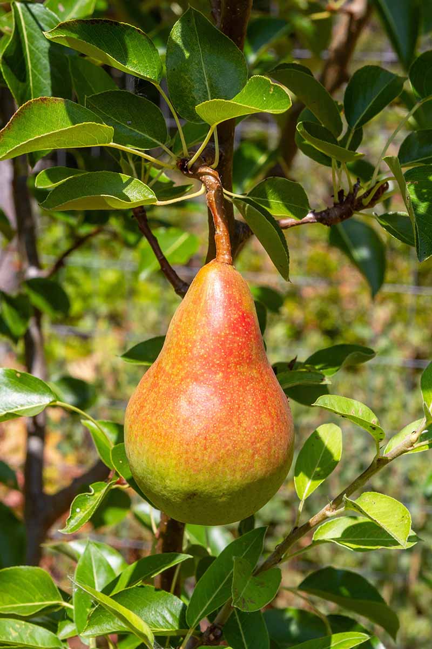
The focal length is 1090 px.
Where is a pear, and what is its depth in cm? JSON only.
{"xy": [210, 409], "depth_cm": 44.9}
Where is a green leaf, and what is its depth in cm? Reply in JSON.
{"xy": [112, 45], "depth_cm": 48.9}
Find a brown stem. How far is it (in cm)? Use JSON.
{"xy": [318, 519], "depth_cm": 51.2}
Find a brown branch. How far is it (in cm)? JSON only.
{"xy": [338, 208], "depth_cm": 55.3}
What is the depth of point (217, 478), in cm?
44.2
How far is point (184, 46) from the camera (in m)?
0.490
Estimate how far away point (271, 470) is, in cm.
45.4
